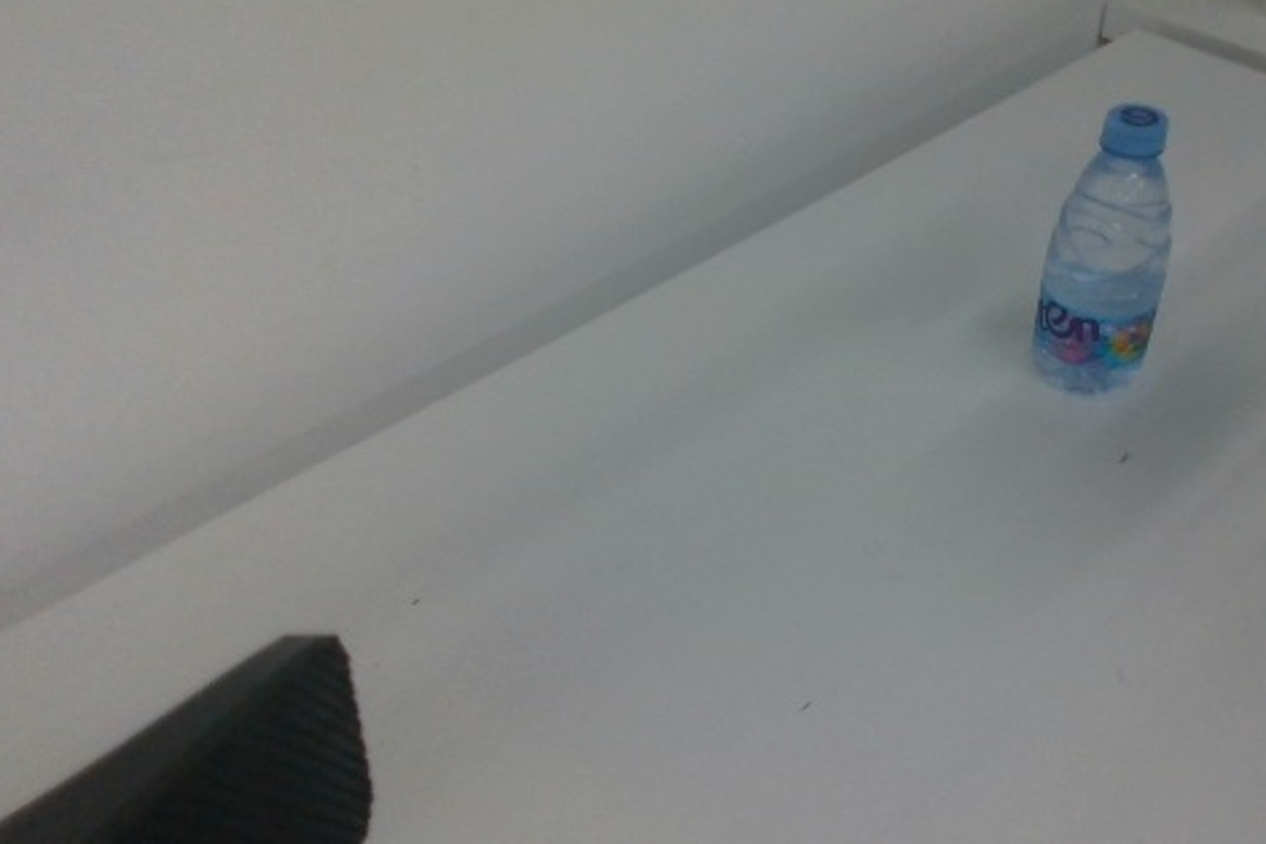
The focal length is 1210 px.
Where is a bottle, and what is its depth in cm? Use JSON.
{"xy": [1103, 272], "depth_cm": 64.4}
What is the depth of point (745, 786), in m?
0.520
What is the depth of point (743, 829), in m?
0.507
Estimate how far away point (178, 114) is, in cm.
57.6
